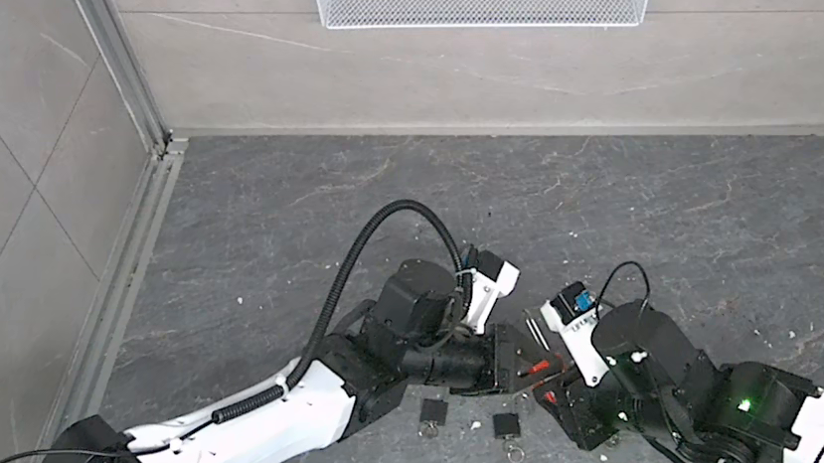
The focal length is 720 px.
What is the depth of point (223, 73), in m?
1.168
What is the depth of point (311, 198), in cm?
115.1
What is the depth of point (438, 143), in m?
1.220
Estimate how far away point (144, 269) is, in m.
1.069
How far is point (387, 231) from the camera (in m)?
1.107
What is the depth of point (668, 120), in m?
1.261
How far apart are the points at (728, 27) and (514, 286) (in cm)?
60.4
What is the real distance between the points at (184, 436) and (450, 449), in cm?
46.4
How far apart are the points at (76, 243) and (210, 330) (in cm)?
23.2
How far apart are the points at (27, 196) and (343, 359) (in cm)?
55.7
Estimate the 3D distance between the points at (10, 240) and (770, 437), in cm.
86.5
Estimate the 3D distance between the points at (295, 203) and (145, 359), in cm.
31.4
